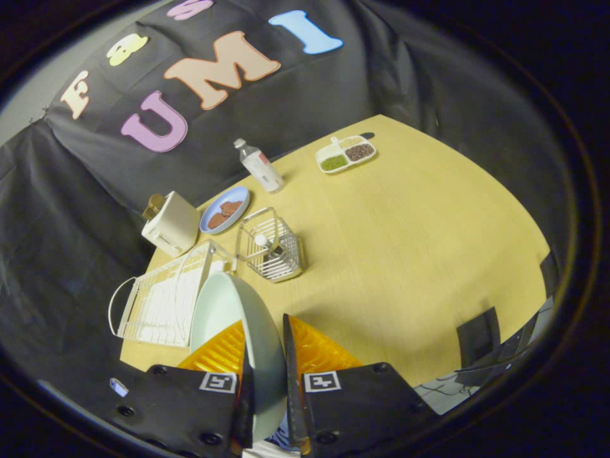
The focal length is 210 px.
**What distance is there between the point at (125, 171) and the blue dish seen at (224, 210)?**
Straight line: 72.8 centimeters.

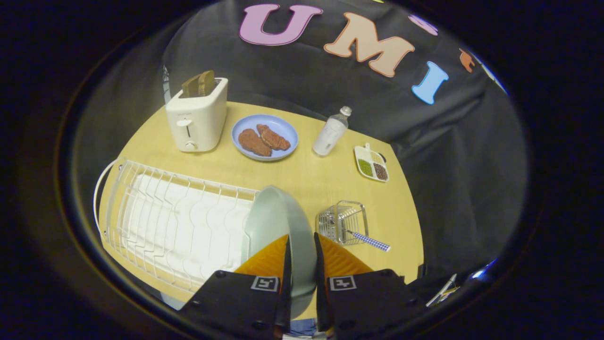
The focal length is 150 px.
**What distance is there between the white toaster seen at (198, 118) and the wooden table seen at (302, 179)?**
Straight line: 33.7 centimeters.

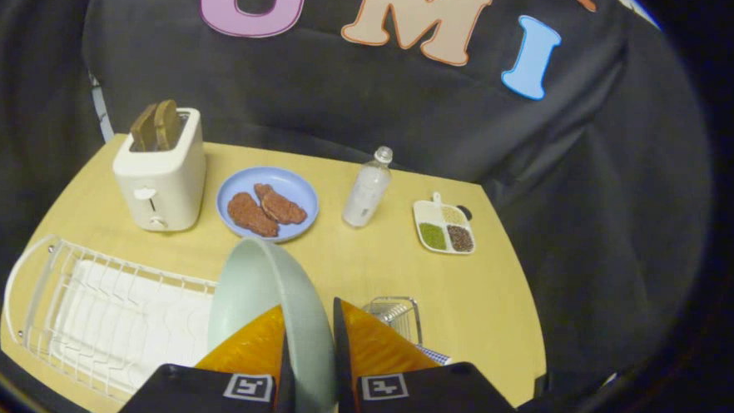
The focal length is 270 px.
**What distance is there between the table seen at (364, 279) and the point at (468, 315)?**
Straight line: 24.6 centimeters.

